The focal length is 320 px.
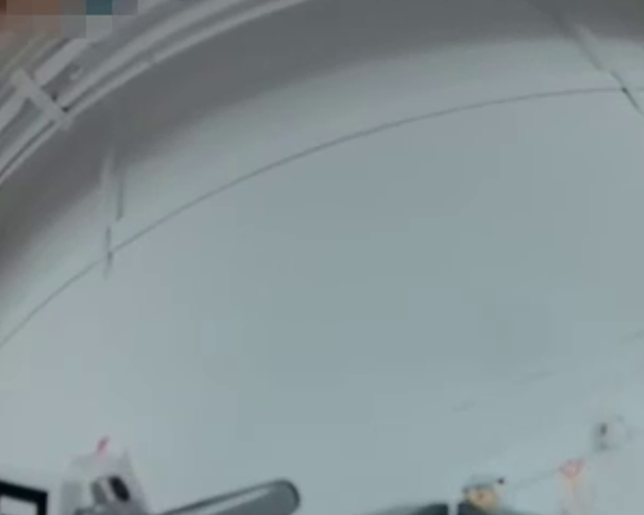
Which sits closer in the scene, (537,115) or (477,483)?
(477,483)

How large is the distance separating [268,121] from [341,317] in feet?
3.175

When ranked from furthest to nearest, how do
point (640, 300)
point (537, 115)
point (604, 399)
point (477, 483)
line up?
point (537, 115) > point (640, 300) > point (604, 399) > point (477, 483)

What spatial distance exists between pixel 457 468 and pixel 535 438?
0.859 ft

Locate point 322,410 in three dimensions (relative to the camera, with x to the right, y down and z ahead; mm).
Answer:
(-21, 464, 957)

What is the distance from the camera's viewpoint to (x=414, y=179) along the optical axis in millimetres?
1156

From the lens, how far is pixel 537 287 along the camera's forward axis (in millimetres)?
877

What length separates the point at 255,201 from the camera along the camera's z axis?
4.336 feet

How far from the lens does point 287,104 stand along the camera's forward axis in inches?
60.38

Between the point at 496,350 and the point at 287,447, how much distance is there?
2.414ft

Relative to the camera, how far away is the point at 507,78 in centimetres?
126.6

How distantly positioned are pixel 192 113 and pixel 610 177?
6.286 ft

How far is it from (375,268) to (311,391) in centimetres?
44.5

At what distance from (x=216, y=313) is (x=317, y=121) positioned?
85.5 cm

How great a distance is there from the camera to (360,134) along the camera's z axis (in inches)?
51.34

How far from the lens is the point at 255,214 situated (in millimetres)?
1298

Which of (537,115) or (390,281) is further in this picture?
(537,115)

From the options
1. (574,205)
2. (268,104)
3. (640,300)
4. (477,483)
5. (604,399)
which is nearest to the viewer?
(477,483)

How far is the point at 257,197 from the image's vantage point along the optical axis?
52.23 inches

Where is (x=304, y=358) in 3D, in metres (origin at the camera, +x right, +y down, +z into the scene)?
(-0.065, 0.315, 1.035)

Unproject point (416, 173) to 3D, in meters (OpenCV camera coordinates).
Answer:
(0.322, -0.312, 1.165)

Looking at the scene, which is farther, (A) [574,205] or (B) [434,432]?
(A) [574,205]

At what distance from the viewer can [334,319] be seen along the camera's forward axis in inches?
41.28
